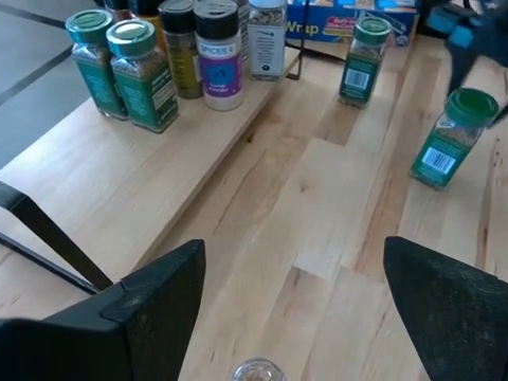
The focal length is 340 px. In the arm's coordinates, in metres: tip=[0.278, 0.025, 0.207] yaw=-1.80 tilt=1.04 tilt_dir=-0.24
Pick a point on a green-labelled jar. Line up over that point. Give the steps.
Green-labelled jar: at (472, 107)
Where the gripper would land: (272, 370)
Error right in the picture ~ 0.194 m
Error up in the picture ~ 0.214 m
Picture right, in the arm's axes = (cos(yaw), sin(yaw)) = (cos(-1.80), sin(-1.80)) = (-0.227, -0.974)
Picture up, in the arm's axes = (-sin(yaw), cos(yaw)) = (0.974, -0.227)
Move = error right * picture right + error up * picture up = 0.194 * (-0.227, -0.974) + 0.214 * (0.974, -0.227) = (0.164, -0.238) m
New position = tip + move = (0.278, 0.025) + (0.164, -0.238) = (0.442, -0.213) m
Distance to move = sqrt(0.164**2 + (-0.238)**2) = 0.289 m
Lined up before moving (within 0.02 m)? 0.289 >= 0.02, so no
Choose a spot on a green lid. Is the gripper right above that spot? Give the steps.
Green lid: at (86, 25)
Where the gripper would land: (272, 370)
Error right in the picture ~ -0.172 m
Error up in the picture ~ 0.272 m
Picture right, in the arm's axes = (cos(yaw), sin(yaw)) = (cos(-1.80), sin(-1.80)) = (-0.227, -0.974)
Picture up, in the arm's axes = (-sin(yaw), cos(yaw)) = (0.974, -0.227)
Move = error right * picture right + error up * picture up = -0.172 * (-0.227, -0.974) + 0.272 * (0.974, -0.227) = (0.304, 0.106) m
New position = tip + move = (0.278, 0.025) + (0.304, 0.106) = (0.582, 0.131) m
Distance to move = sqrt(0.304**2 + 0.106**2) = 0.322 m
Lined up (within 0.02 m)? 0.322 >= 0.02, so no
